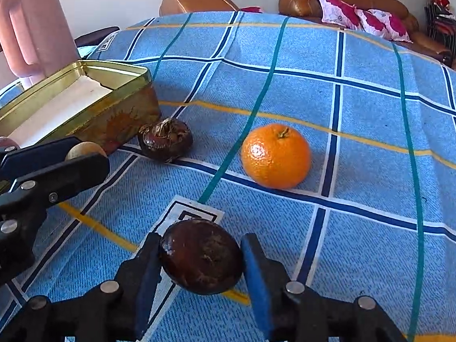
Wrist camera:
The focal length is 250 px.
Seen from the camera, does reaching the brown fruit located at (202, 259) from its right put the hand between the orange located at (276, 155) and the brown fruit located at (202, 259)? yes
Suppose a depth sensor read the brown fruit located at (202, 259) as exactly as far away as the orange located at (276, 155), and the reading for the orange located at (276, 155) was accurate. Was the reading for the brown fruit located at (202, 259) too high or too low? too high
If a scanner moves across this frame right to left, which of the brown fruit located at (202, 259) or the orange located at (276, 155) gets scanned earlier? the orange
If the photo is rotated 90 degrees clockwise, which ends up farther left: the orange located at (276, 155) or the brown fruit located at (202, 259)? the brown fruit
